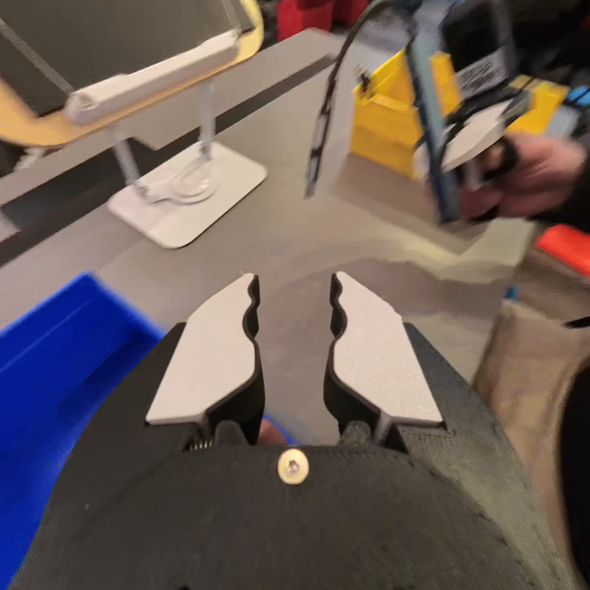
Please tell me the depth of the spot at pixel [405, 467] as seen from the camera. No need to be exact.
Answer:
Estimated at 2 in.
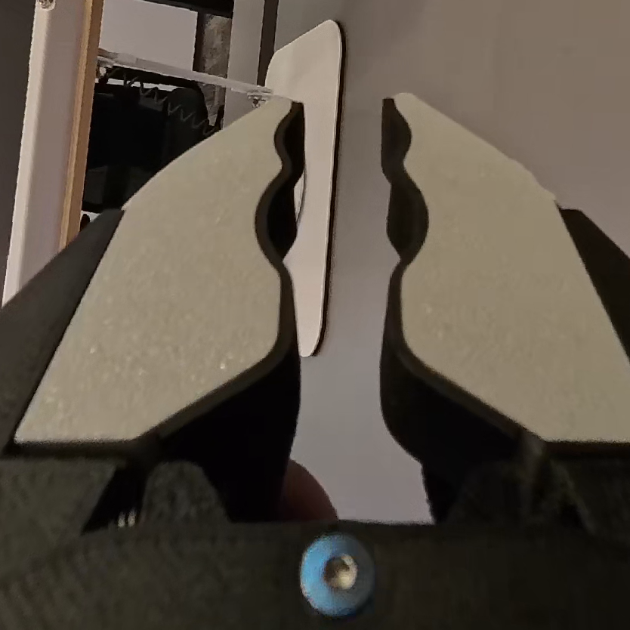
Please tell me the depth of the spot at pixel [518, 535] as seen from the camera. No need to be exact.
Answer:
Estimated at 2 in.
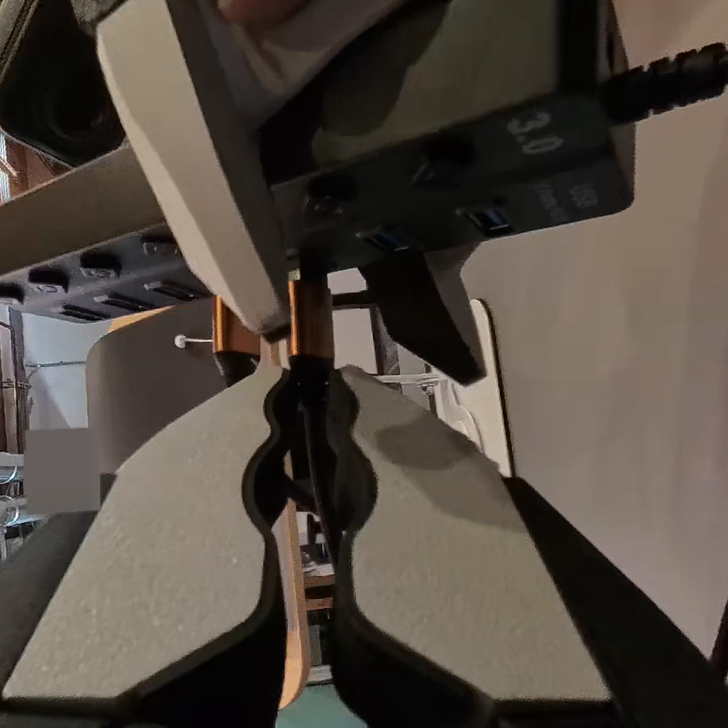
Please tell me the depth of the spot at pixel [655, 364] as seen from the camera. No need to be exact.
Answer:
Estimated at 10 in.
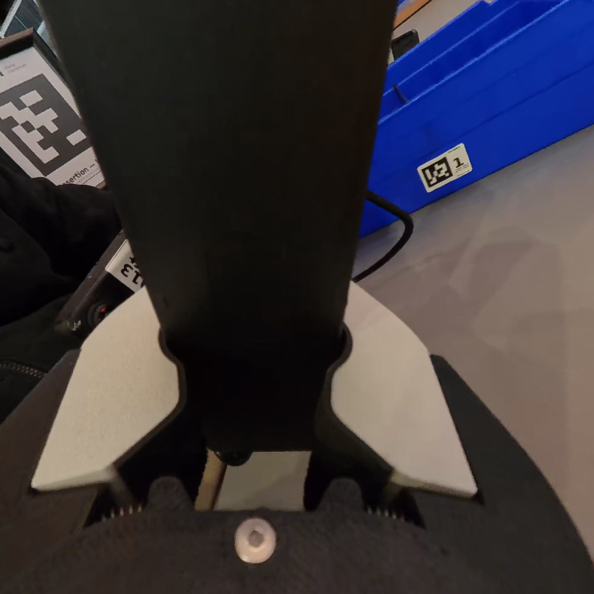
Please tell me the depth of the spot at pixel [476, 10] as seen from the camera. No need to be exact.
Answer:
Estimated at 17 in.
